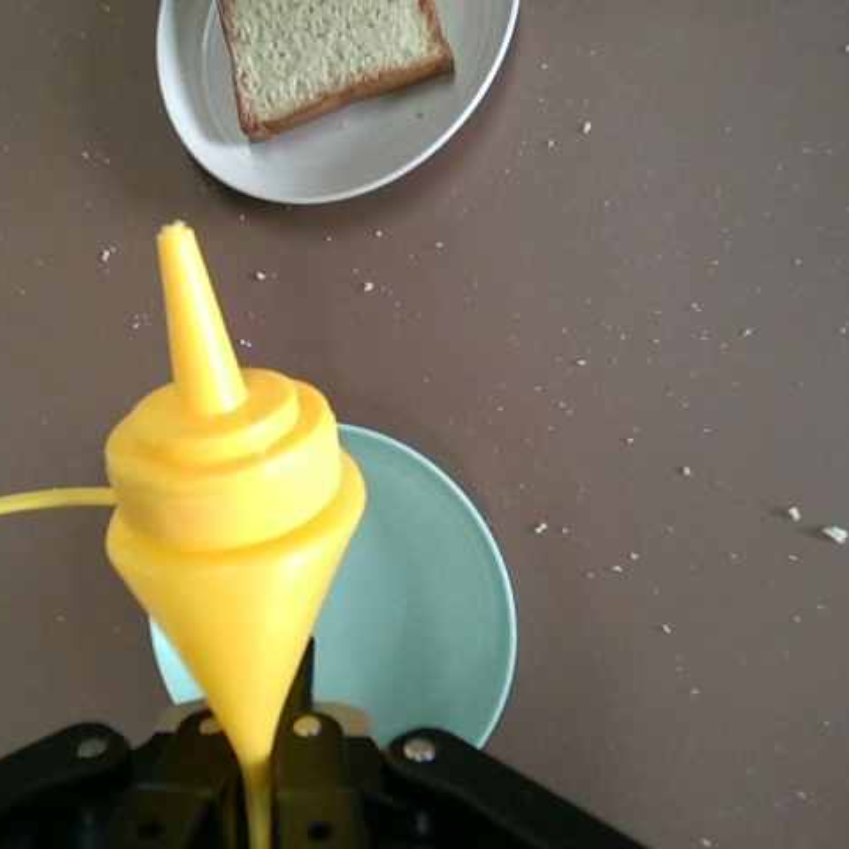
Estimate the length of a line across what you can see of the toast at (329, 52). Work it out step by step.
True size ≈ 11.2 cm
Edges: (231, 72), (442, 31)
Size in pixels = √((442 - 231)² + (72 - 31)²) = 215 px
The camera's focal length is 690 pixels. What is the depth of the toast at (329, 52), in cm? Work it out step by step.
Depth = focal length × true size / size in pixels = 690 × 11.2 / 215 = 35.9 cm
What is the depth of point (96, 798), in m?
0.104
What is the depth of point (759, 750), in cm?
30.3
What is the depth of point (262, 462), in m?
0.101
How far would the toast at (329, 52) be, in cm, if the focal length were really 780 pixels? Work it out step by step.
Depth = focal length × true size / size in pixels = 780 × 11.2 / 215 = 40.6 cm
